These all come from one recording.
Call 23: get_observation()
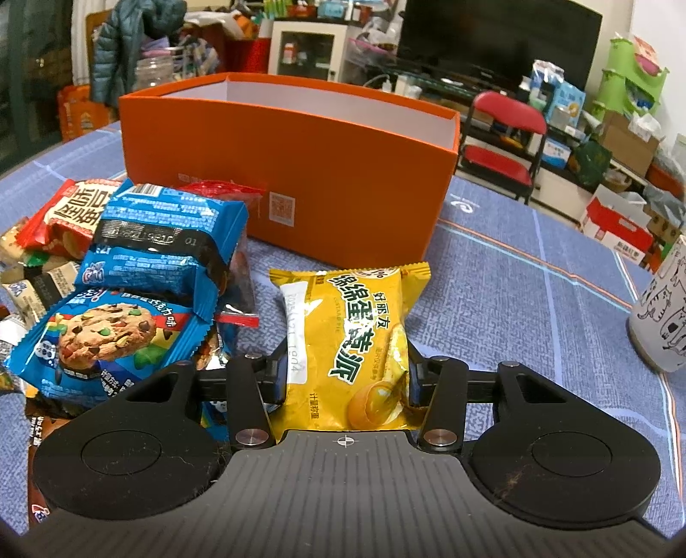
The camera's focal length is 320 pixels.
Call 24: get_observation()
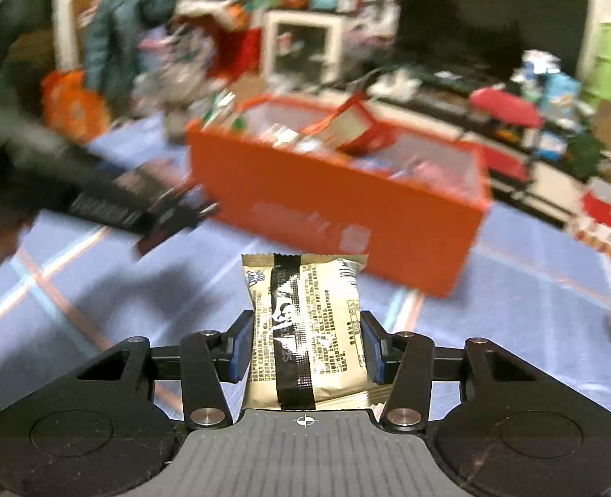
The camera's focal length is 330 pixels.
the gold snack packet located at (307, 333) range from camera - 12 cm
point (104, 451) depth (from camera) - 4 cm
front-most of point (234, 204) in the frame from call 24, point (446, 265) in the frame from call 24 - point (446, 265) in the frame from call 24
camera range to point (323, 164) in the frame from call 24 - 27 cm
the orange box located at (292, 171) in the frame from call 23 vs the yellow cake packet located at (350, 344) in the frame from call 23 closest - the yellow cake packet
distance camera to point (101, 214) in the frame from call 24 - 13 cm
